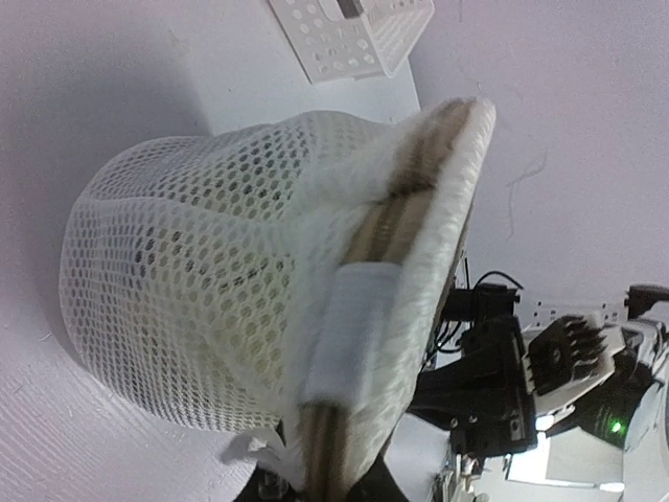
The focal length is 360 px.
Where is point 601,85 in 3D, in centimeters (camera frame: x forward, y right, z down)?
(45.1, 48.3, -28.0)

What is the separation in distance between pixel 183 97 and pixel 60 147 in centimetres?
8.9

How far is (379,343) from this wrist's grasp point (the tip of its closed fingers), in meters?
0.04

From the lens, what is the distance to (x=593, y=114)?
48.6 cm

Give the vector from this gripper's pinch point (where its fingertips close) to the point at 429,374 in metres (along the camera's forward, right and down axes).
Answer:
(0.117, 0.066, 0.029)

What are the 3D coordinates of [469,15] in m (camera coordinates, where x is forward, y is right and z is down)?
(0.503, 0.253, -0.405)

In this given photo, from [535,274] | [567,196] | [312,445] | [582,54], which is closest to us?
[312,445]

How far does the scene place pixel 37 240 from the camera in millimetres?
134

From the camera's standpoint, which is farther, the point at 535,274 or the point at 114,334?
the point at 535,274

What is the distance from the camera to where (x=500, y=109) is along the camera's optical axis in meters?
0.57

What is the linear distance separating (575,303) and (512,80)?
0.52 metres

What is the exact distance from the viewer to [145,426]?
0.18 meters

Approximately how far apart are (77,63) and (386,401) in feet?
0.69

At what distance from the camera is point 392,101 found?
489mm

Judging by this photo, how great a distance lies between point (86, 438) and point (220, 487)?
0.401 feet

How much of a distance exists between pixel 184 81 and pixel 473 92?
0.55m

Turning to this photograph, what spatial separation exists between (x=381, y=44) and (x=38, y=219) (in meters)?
0.37

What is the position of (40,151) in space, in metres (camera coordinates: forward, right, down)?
(0.133, -0.141, -0.046)

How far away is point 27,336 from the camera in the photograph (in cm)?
12.7

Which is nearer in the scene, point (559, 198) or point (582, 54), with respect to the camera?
point (582, 54)

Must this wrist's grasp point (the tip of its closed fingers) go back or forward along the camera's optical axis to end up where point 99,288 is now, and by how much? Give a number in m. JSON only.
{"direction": "forward", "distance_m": 0.032}

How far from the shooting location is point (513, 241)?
0.69 metres

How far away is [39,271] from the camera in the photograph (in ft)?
0.44

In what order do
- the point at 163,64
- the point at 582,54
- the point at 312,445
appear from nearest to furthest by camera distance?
the point at 312,445
the point at 163,64
the point at 582,54

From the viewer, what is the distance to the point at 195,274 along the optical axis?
0.10 m

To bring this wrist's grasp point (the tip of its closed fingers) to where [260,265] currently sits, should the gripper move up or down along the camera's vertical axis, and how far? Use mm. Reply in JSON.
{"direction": "up", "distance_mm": 47}

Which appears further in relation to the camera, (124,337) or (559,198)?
(559,198)
